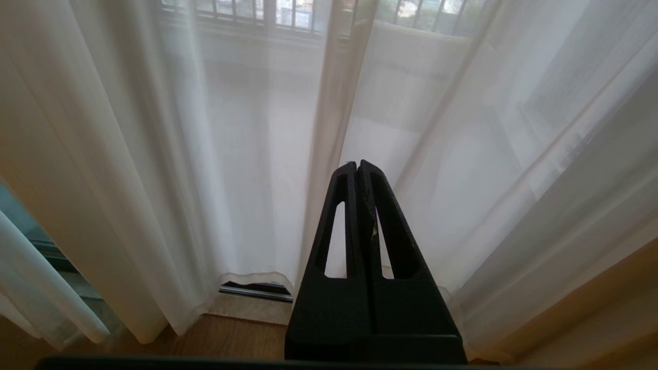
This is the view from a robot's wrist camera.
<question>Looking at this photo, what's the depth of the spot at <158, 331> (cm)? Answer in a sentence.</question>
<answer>Its depth is about 97.6 centimetres.</answer>
